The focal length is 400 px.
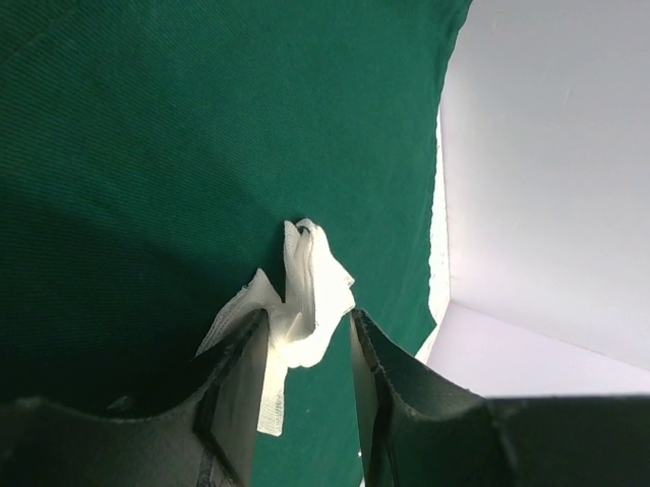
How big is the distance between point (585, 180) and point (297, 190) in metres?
0.29

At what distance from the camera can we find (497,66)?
0.847 ft

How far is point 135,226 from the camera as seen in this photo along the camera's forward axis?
9.0 cm

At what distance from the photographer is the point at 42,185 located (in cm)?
7.0

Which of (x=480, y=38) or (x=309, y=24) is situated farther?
(x=480, y=38)

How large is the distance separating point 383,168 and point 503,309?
0.78 metres

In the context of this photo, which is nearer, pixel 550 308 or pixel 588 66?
pixel 588 66

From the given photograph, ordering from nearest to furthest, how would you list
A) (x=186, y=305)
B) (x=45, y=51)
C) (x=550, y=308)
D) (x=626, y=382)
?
1. (x=45, y=51)
2. (x=186, y=305)
3. (x=550, y=308)
4. (x=626, y=382)

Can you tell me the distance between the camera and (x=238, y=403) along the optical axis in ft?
0.30

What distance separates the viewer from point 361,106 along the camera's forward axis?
0.17 metres

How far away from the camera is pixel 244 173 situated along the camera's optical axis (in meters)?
0.12

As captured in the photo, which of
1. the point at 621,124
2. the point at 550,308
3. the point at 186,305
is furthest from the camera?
the point at 550,308

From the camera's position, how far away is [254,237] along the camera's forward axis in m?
0.13

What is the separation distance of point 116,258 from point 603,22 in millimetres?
252

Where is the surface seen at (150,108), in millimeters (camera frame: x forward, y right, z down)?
(84, -37, -29)

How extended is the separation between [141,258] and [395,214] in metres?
0.19

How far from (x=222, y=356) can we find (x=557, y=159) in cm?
32.2

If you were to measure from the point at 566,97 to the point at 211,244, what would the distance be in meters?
0.26

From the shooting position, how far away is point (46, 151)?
69mm

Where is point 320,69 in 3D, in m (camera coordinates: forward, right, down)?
(0.136, -0.001, -0.060)

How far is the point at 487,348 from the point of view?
0.98 m

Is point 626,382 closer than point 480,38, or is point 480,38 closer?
point 480,38

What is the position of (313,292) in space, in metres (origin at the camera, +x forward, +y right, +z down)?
(0.156, -0.004, 0.019)
